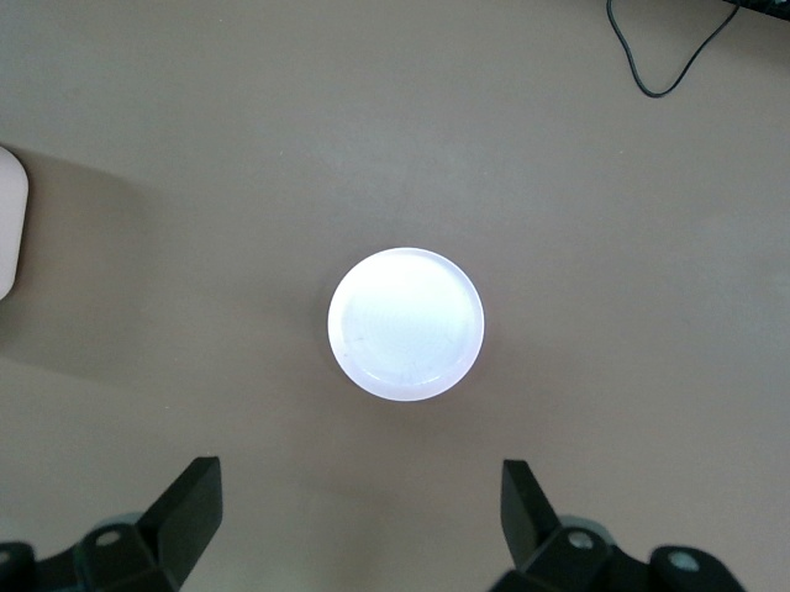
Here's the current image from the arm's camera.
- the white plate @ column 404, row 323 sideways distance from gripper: right by 2 cm
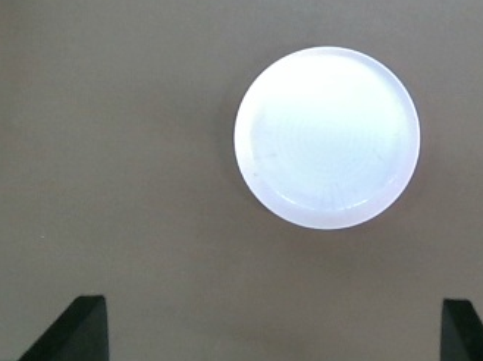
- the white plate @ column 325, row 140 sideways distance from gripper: right by 2 cm
